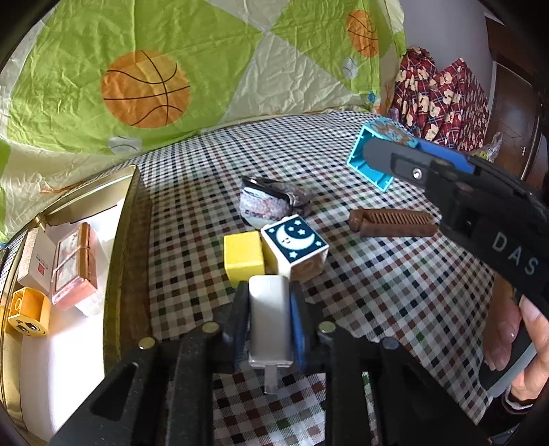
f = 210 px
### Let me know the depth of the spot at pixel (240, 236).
14.6 cm

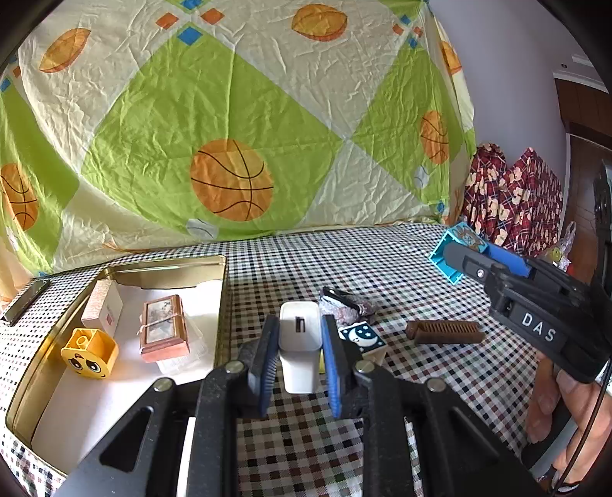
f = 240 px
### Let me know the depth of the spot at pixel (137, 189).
34.1 cm

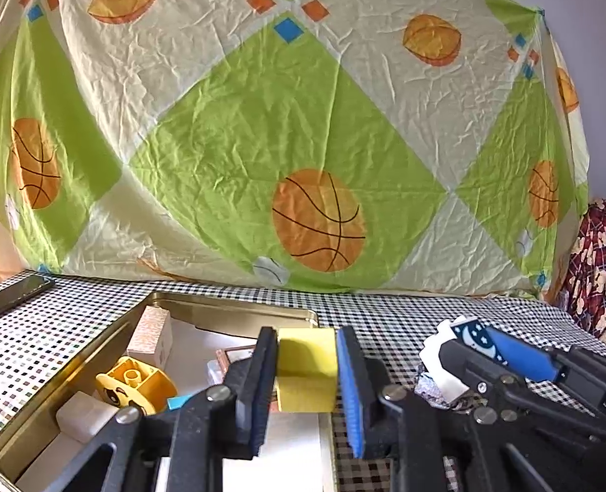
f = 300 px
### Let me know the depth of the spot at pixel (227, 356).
22.7 cm

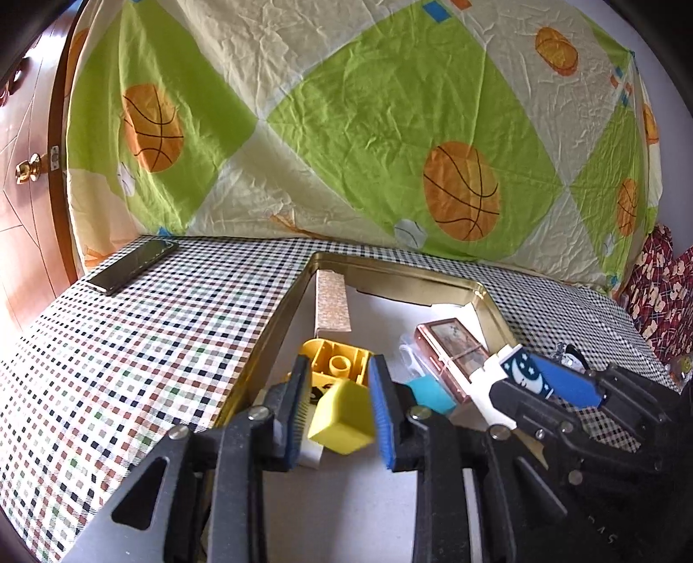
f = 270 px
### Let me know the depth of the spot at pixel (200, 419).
15.2 cm

